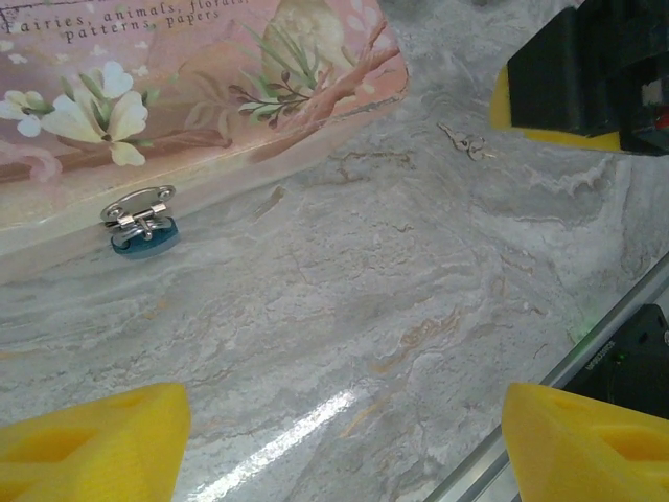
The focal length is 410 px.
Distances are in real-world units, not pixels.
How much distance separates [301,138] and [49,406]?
0.497 feet

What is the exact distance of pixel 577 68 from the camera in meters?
0.17

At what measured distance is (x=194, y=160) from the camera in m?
0.13

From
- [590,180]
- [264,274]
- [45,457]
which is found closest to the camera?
[45,457]

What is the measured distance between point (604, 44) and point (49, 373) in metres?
0.27

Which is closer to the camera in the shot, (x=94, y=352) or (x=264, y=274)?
(x=94, y=352)

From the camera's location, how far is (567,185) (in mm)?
356

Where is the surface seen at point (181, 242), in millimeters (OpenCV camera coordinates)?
(-75, -4, 204)

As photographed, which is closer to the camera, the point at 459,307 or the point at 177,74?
the point at 177,74

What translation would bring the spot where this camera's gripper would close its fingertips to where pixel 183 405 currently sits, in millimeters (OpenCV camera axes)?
(-36, 1, 0)

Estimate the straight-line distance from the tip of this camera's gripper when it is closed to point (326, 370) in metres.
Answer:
0.14

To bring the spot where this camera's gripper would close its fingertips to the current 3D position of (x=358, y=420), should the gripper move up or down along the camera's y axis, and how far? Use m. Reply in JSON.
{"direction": "down", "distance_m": 0.061}

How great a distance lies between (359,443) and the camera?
0.23m

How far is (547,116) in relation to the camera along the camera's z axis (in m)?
0.18

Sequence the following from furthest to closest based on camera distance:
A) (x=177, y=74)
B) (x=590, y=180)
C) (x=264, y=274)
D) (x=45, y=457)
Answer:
1. (x=590, y=180)
2. (x=264, y=274)
3. (x=177, y=74)
4. (x=45, y=457)

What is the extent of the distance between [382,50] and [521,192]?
0.21 metres

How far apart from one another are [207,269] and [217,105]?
0.10 metres

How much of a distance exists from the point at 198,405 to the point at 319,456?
0.07m

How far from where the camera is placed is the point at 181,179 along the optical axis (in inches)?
5.02

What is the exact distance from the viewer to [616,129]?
175 millimetres

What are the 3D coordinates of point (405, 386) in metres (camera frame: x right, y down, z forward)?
(0.044, 0.082, 0.248)

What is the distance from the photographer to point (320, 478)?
216mm

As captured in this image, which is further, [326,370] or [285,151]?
[326,370]

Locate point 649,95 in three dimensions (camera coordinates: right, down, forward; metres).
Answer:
(0.130, -0.064, 0.167)

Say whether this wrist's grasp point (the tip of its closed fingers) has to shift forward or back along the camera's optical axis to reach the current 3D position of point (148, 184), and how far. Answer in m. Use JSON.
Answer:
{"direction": "forward", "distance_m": 0.028}

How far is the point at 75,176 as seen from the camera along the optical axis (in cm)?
11.2

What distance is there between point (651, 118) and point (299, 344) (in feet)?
0.63
